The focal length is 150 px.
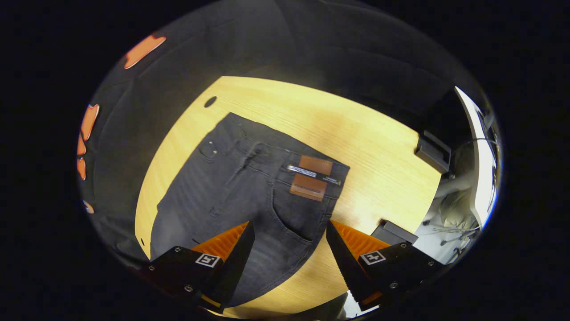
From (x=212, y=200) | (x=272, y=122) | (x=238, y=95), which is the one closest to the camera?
(x=212, y=200)

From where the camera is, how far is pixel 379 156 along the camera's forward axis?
8.13 inches

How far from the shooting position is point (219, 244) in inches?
3.59

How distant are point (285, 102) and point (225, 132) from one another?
157 mm

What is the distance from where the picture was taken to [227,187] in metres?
0.24

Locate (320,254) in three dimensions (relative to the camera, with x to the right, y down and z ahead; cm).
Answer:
(5.3, 15.8, 17.5)

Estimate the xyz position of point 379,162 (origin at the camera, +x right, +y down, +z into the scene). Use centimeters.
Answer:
(15.6, -0.3, 20.3)

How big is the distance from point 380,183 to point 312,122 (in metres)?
0.18

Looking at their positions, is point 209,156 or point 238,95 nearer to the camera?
point 209,156

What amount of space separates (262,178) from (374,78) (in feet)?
2.55

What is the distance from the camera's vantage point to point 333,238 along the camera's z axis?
0.12 metres

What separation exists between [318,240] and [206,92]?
2.029 ft

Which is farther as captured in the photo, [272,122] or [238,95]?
[238,95]

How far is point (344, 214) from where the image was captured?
192mm

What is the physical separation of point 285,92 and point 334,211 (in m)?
0.31

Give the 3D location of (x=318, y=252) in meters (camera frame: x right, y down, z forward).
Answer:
(0.049, 0.153, 0.177)

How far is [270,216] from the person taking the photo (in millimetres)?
202

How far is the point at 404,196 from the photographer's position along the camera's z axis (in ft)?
0.56

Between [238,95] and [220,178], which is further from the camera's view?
[238,95]

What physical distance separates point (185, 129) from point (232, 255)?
0.47 meters

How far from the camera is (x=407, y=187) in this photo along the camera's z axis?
0.17 m

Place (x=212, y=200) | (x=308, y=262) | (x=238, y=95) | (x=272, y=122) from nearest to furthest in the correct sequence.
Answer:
(x=308, y=262) → (x=212, y=200) → (x=272, y=122) → (x=238, y=95)

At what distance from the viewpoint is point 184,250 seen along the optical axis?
6.2 cm
